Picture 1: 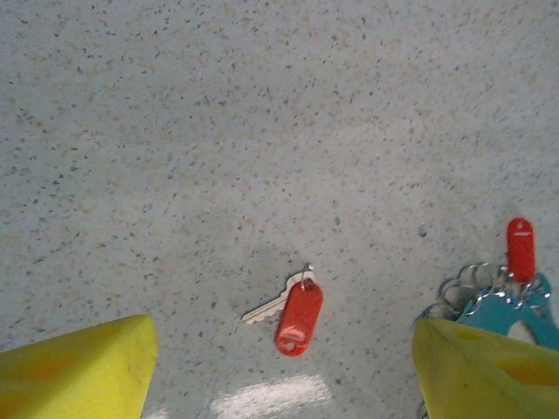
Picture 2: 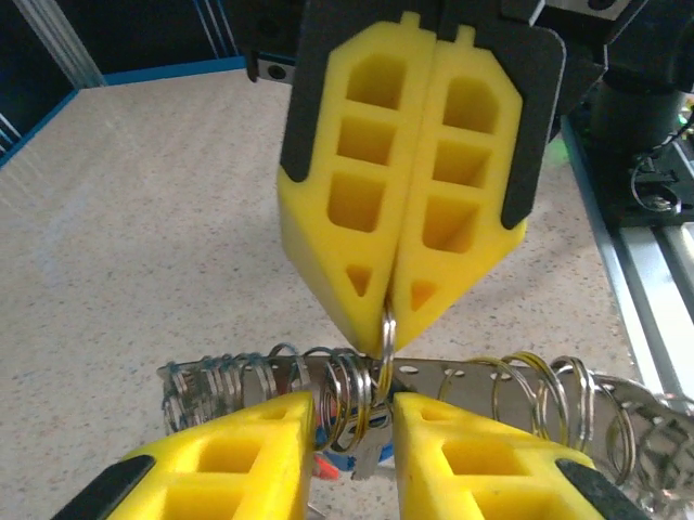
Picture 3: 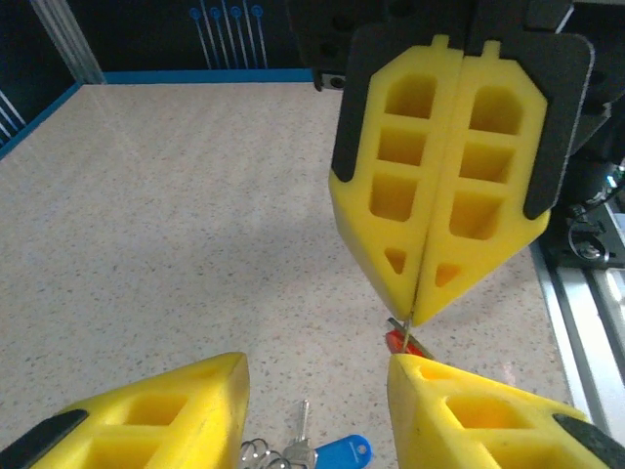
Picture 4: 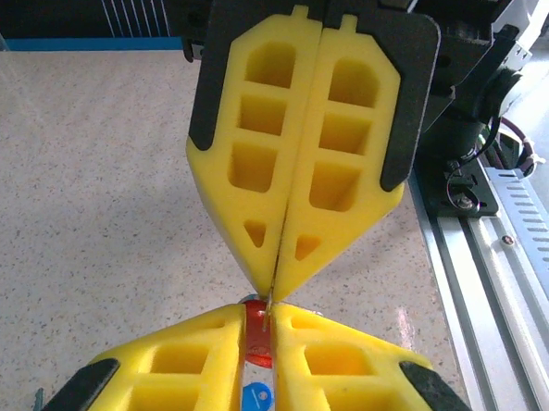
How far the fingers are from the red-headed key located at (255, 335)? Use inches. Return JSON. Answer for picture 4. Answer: {"value_in": 0.3}
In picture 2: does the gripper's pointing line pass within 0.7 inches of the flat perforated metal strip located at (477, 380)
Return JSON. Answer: {"value": false}
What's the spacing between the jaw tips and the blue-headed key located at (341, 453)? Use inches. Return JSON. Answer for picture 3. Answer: {"value_in": 8.3}
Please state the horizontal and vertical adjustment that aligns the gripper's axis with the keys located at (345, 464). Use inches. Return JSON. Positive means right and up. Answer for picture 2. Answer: {"right_in": -0.1, "up_in": -0.9}
